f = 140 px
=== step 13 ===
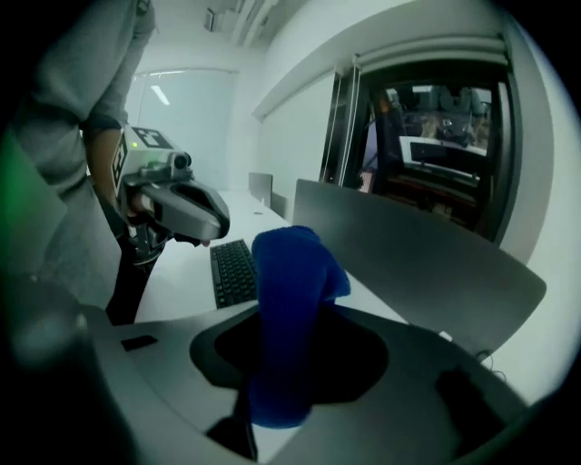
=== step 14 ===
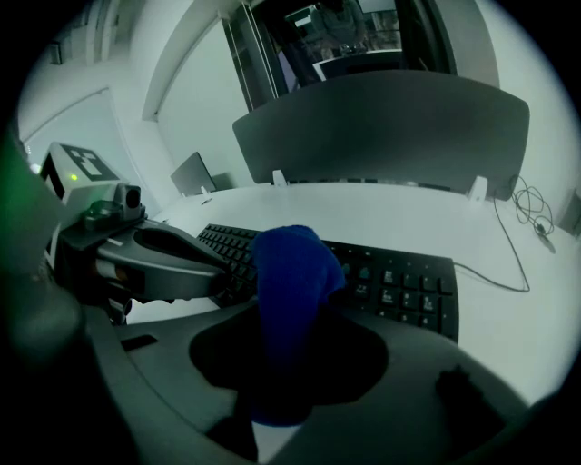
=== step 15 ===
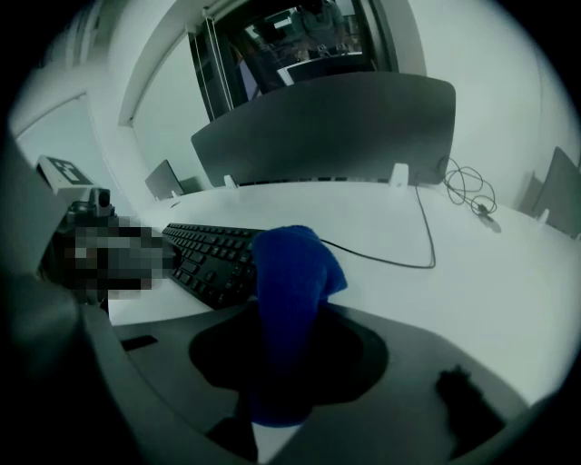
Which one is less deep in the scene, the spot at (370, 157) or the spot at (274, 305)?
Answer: the spot at (274, 305)
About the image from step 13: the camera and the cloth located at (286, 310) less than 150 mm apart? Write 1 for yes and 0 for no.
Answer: 1
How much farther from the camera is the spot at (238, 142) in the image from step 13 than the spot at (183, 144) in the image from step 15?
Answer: 801 mm
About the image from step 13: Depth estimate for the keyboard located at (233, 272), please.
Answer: approx. 351 mm
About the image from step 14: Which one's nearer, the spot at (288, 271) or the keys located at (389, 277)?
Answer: the spot at (288, 271)
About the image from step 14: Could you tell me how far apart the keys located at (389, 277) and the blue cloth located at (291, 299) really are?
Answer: approx. 103 mm
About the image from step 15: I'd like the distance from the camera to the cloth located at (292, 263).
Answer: approx. 79 mm
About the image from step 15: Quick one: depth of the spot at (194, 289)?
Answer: approx. 158 mm
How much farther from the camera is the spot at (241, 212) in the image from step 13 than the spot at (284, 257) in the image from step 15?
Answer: 821 mm
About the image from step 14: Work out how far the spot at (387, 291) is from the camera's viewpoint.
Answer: approx. 105 mm
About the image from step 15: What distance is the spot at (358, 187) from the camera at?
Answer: approx. 313 mm
